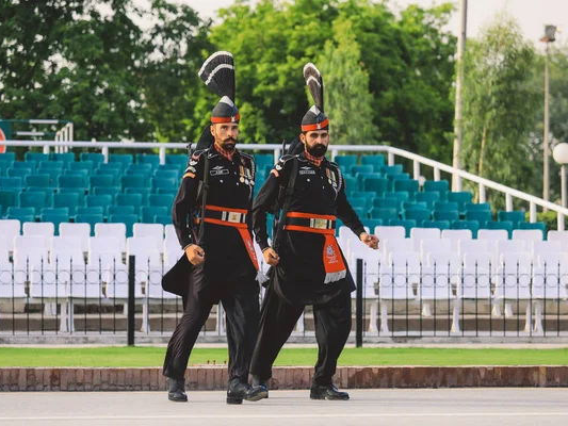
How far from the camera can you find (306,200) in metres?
10.7

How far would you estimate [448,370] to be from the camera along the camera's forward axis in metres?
12.2

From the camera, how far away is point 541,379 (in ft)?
40.3

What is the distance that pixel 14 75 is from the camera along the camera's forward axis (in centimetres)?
4851

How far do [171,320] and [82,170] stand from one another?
25.0 ft

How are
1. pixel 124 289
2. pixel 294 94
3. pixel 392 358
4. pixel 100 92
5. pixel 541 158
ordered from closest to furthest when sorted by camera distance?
pixel 392 358, pixel 124 289, pixel 100 92, pixel 294 94, pixel 541 158

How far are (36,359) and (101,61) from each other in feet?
118

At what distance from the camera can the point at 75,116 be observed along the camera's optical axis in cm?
4472

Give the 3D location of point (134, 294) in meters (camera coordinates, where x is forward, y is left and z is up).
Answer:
(16.13, 1.66, -0.91)

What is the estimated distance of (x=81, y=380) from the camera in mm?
11860

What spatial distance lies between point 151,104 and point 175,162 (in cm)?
2493

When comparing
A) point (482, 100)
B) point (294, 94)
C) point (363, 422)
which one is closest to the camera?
point (363, 422)

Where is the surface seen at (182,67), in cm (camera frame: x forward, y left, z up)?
(5020, 350, 503)

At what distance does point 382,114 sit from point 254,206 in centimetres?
4912

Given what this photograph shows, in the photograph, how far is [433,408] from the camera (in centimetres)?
1023

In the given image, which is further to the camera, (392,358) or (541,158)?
(541,158)

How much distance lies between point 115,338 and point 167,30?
3533cm

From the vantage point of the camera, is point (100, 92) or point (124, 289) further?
point (100, 92)

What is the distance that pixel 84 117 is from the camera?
44999mm

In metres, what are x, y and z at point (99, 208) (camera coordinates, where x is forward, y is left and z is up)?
(22.51, 2.86, 0.07)

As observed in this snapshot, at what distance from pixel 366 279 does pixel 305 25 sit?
44468 millimetres

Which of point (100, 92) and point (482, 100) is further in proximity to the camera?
point (100, 92)

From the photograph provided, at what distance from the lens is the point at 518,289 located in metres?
18.0
